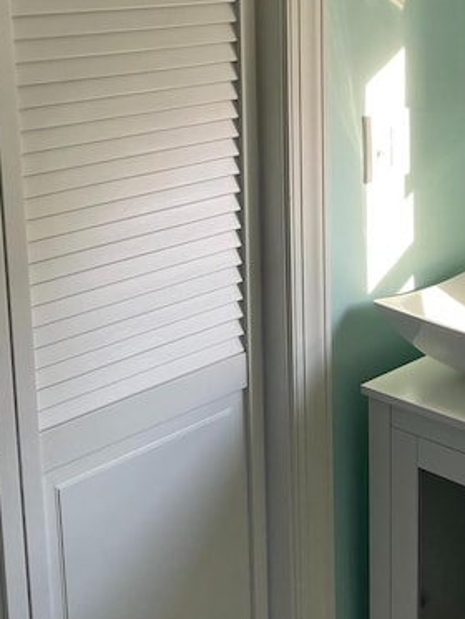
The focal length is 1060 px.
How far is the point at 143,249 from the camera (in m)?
1.55

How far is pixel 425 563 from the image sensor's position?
1842 millimetres

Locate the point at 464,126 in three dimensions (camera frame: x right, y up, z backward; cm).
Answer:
(43, 34, -197)

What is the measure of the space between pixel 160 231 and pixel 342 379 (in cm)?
49

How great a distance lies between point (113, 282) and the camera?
152 centimetres

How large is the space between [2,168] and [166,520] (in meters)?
0.64

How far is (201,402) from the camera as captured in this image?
66.9 inches

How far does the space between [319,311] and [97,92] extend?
1.81 ft

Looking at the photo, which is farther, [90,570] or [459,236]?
[459,236]

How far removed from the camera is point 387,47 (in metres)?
1.77

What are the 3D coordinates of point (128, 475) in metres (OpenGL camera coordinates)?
(-0.15, -0.24, -1.62)

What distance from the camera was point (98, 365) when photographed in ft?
5.02

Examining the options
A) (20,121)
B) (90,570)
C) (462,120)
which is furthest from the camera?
(462,120)

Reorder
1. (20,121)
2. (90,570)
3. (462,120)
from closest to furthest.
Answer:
(20,121) < (90,570) < (462,120)

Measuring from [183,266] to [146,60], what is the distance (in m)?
0.32

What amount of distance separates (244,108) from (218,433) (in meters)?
0.52

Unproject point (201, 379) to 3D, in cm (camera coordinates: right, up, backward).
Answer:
(-5, -11, -169)

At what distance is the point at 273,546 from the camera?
1867mm

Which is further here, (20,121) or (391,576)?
(391,576)

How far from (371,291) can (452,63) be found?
44 centimetres

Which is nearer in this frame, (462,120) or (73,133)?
(73,133)

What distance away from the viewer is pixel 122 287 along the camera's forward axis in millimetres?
1534

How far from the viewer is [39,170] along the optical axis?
4.57 feet
